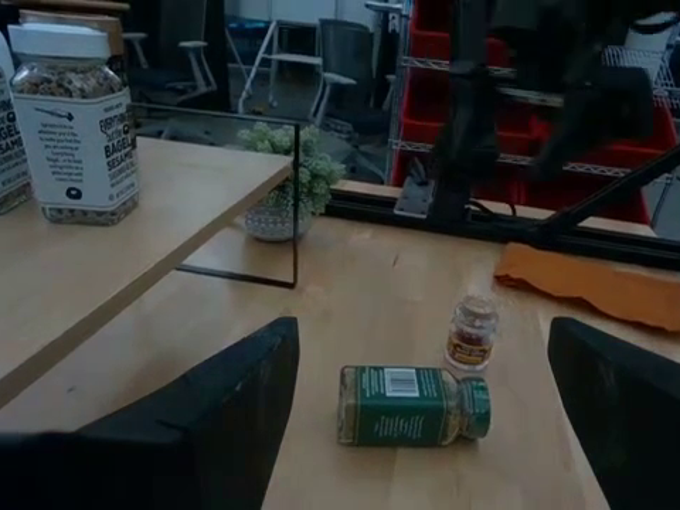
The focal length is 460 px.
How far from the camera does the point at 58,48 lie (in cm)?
24.9

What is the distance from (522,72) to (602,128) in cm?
9.2

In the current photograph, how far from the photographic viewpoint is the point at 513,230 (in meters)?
0.644

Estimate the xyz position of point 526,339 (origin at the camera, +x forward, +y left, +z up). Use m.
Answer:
(0.449, -0.190, -0.086)

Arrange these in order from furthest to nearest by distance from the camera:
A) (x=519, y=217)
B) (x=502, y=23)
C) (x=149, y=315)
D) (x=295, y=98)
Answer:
(x=295, y=98) → (x=519, y=217) → (x=149, y=315) → (x=502, y=23)

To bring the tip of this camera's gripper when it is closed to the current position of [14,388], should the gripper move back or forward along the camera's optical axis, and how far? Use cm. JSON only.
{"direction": "forward", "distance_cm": 7.3}

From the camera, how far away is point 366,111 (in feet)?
10.302

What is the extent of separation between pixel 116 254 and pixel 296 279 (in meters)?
0.270

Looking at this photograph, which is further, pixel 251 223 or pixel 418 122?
pixel 418 122

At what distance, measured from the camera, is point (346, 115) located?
123.71 inches

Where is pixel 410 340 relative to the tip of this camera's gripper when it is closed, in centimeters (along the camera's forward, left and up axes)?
(33.2, -4.8, -6.3)

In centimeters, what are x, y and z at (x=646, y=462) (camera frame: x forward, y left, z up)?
(6.9, -5.0, -3.4)

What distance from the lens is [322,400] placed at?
0.367m

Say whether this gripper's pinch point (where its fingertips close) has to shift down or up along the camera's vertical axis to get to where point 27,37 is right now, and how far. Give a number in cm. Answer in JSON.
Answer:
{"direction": "up", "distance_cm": 13.0}

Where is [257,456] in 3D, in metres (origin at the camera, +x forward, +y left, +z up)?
(0.083, 0.015, -0.036)

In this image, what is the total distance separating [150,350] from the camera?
1.354ft

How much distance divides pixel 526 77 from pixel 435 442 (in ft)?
1.031

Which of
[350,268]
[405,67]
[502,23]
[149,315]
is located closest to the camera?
[502,23]

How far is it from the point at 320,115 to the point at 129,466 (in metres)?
3.300

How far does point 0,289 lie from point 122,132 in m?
0.110

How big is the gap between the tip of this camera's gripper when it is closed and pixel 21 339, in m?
0.170

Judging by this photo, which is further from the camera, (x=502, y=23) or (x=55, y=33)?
(x=502, y=23)

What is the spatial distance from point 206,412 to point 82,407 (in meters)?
0.345

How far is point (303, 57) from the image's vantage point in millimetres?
4709

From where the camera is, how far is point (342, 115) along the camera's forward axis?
3147mm

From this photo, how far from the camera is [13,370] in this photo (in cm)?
17.9
